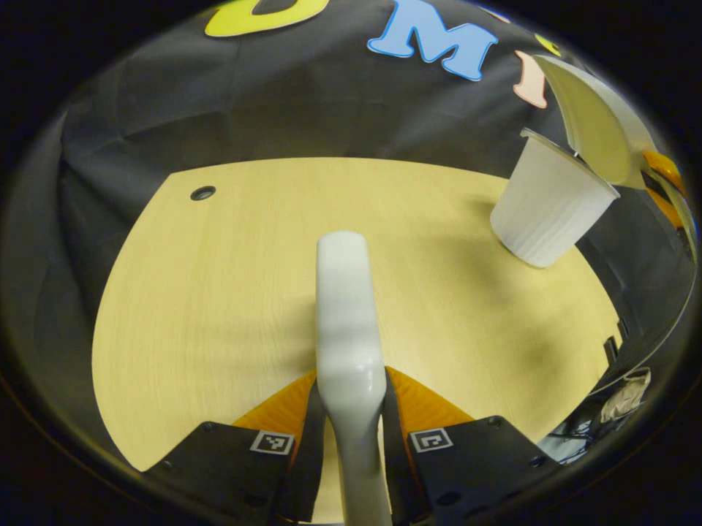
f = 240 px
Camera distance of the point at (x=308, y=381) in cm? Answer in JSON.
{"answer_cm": 12.2}
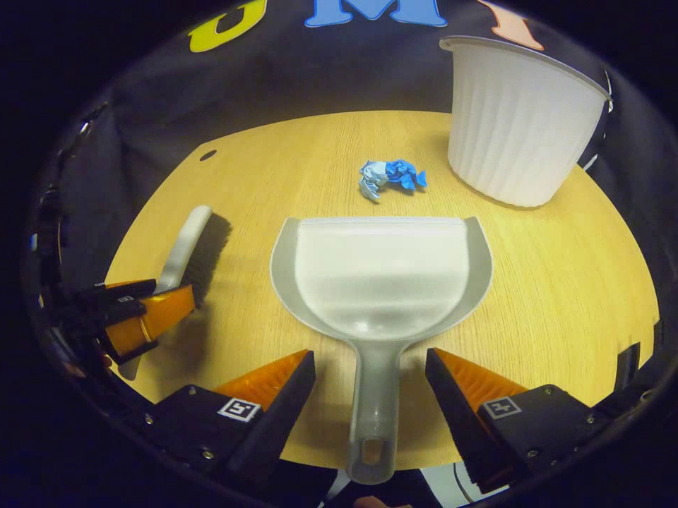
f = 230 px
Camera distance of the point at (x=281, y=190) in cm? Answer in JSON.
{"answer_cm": 32.0}
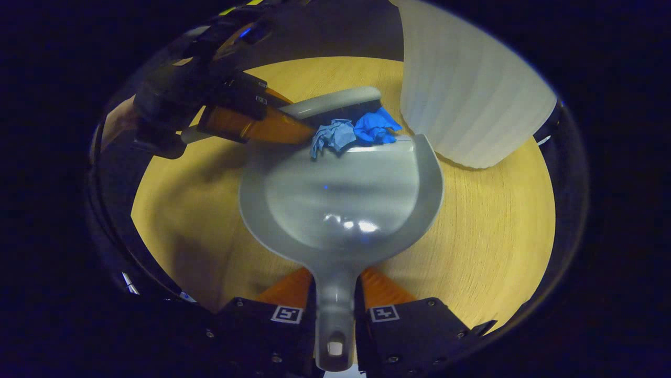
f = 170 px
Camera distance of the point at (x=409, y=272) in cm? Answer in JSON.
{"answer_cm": 16.8}
